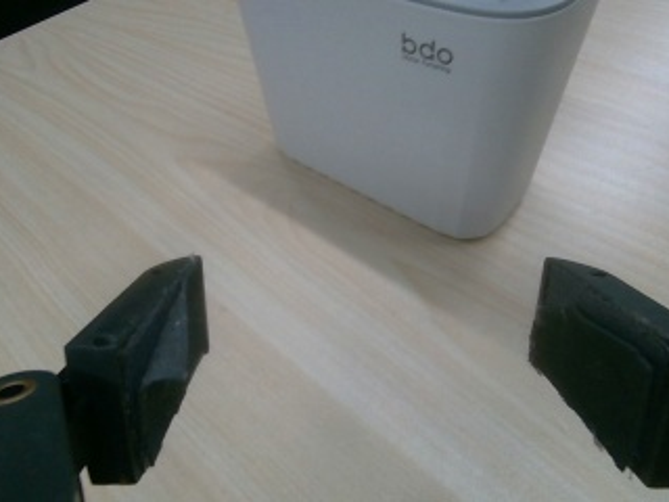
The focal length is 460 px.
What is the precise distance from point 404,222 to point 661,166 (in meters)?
0.145

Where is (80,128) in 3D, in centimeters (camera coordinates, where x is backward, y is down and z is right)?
(-31.4, -8.6, -17.8)

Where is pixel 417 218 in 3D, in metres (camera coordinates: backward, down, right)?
(-0.227, -0.016, 0.041)

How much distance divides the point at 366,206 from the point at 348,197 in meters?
0.013

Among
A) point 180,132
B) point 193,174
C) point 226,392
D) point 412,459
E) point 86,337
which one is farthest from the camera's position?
point 180,132

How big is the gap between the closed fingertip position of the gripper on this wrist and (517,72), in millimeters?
91

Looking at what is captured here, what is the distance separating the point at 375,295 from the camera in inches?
8.30

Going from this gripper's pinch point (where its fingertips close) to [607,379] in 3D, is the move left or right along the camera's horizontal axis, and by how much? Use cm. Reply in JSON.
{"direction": "right", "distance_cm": 3.9}

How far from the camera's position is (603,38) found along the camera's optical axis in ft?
1.088

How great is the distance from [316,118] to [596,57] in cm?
22.4

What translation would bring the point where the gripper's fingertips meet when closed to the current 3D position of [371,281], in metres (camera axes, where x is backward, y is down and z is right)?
(-0.103, 0.008, 0.010)

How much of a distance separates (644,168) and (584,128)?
0.042 metres

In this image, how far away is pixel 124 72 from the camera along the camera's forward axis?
14.02 inches

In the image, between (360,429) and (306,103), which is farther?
(306,103)

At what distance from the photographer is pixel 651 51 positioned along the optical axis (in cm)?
31.7

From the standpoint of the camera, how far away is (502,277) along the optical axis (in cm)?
21.2

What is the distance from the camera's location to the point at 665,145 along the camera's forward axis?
0.845 feet

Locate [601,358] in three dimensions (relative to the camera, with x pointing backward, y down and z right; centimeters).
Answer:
(-7.8, 1.8, 4.6)

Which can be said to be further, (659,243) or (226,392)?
(659,243)

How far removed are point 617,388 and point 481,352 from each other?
118 mm

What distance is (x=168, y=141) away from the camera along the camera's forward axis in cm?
29.5

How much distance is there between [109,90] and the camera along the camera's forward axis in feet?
1.116

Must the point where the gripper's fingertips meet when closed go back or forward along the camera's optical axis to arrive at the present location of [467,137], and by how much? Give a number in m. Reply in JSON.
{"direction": "forward", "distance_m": 0.060}

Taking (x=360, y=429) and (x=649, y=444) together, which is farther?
(x=360, y=429)

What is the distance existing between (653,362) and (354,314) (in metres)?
0.143

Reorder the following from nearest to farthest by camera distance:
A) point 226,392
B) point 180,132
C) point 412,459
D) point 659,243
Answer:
point 412,459 < point 226,392 < point 659,243 < point 180,132

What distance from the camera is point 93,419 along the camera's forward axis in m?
0.065
